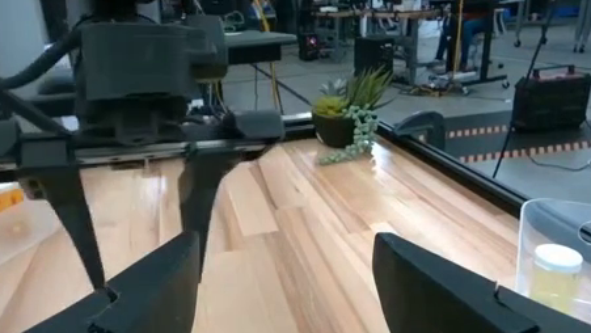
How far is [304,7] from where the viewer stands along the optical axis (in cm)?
473.1

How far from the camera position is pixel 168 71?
0.624ft

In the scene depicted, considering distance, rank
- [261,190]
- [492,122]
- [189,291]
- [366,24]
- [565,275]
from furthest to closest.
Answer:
[366,24], [492,122], [261,190], [565,275], [189,291]

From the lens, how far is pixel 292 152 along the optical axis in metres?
0.711

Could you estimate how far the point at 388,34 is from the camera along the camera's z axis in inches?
172.86

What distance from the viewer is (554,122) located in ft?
10.879

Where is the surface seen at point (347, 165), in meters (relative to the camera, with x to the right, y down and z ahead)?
(0.077, -0.001, 0.649)

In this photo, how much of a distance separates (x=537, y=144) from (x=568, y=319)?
3.410 metres

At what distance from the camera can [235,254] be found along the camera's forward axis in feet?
1.411

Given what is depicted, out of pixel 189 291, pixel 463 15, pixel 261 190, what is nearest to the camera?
pixel 189 291

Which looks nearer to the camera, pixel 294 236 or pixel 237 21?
pixel 294 236

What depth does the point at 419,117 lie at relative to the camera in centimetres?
73.9

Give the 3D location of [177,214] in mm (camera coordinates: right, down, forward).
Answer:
(-148, 60, 517)

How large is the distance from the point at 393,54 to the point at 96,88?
4.352 m

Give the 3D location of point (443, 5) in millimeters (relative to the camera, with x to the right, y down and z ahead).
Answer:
(1343, -1469, 4048)

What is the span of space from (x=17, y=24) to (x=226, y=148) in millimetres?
4885

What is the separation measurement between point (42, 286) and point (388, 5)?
14.937 ft

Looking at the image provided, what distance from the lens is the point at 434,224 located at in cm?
48.2

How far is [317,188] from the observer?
582mm

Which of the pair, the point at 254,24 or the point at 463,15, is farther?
the point at 463,15

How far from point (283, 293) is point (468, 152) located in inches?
106.80

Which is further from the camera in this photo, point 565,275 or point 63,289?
point 63,289

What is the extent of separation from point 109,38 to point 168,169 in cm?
50.2
